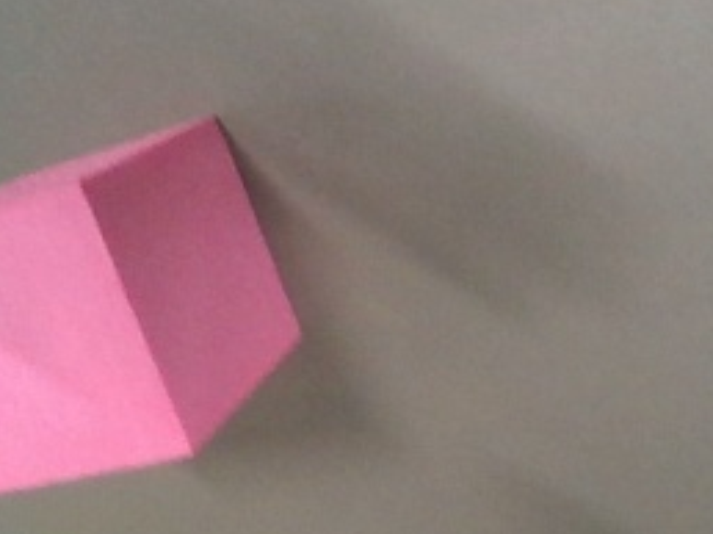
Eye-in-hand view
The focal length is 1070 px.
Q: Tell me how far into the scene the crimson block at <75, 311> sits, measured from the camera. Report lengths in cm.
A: 21.8 centimeters
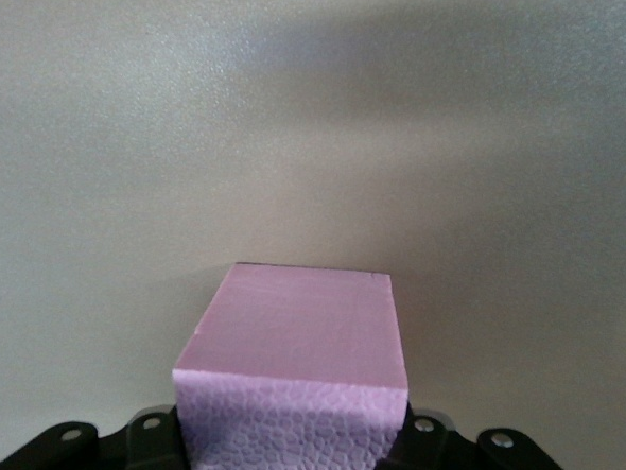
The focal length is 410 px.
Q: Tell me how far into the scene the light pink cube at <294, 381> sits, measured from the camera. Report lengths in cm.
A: 9.8 centimeters
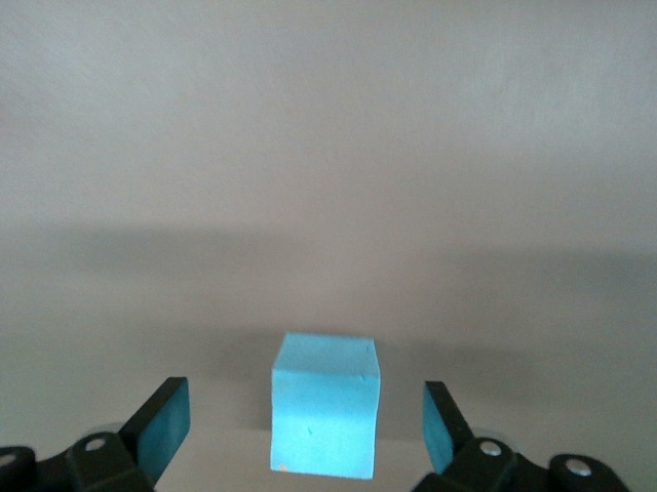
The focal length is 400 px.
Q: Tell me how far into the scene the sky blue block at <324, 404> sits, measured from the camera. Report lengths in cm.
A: 20.9 centimeters
